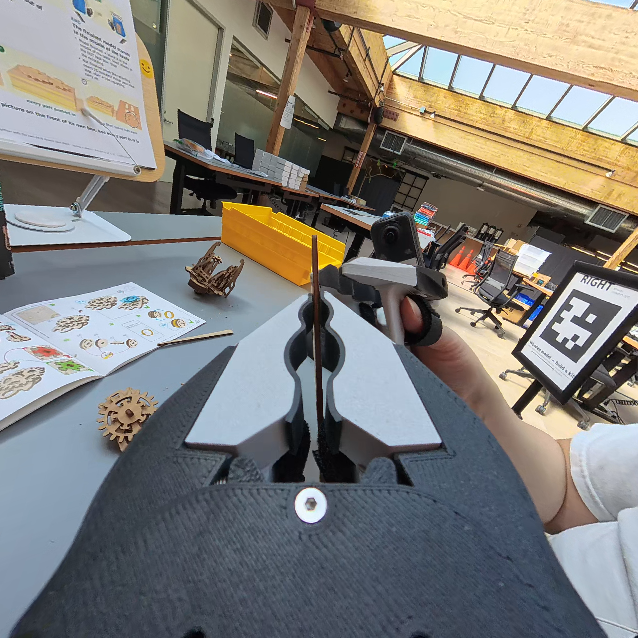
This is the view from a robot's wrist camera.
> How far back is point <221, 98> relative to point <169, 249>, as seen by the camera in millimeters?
4096 millimeters, approximately.
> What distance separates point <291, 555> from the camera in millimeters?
44 millimeters, roughly.
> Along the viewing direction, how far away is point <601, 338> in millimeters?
Depth: 607 millimeters.
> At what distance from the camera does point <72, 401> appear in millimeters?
242 millimeters, roughly.
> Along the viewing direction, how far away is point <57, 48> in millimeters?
Maybe 369 millimeters.
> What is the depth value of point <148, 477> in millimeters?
Point <148, 477> sits about 59 millimeters away.
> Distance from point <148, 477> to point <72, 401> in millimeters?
Roughly 264 millimeters in a straight line.
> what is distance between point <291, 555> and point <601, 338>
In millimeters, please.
roughly 856 millimeters
